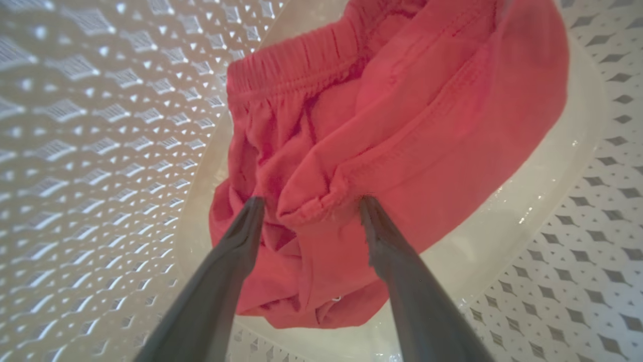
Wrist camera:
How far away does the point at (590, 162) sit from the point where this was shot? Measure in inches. 4.5 in
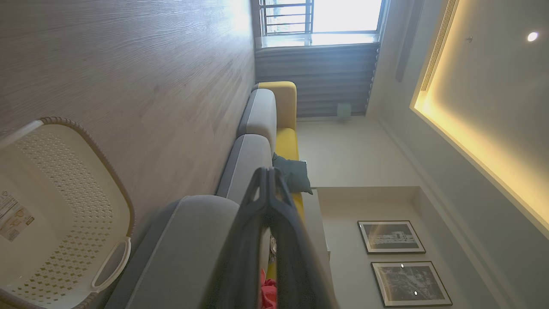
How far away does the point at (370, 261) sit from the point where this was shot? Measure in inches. 78.5 in
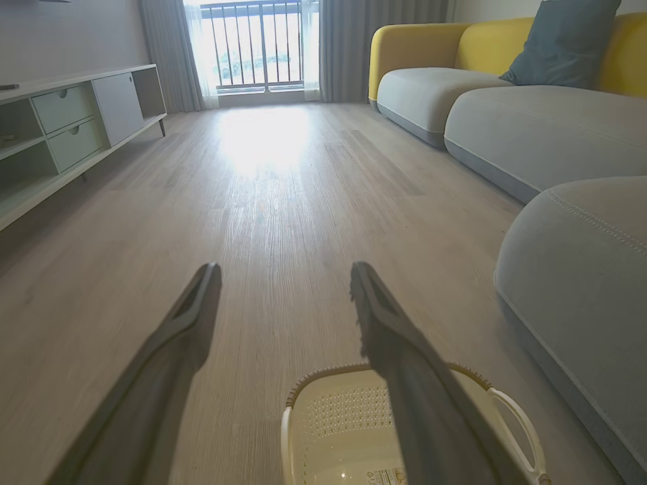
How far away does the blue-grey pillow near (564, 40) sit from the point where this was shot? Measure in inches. 54.9 in
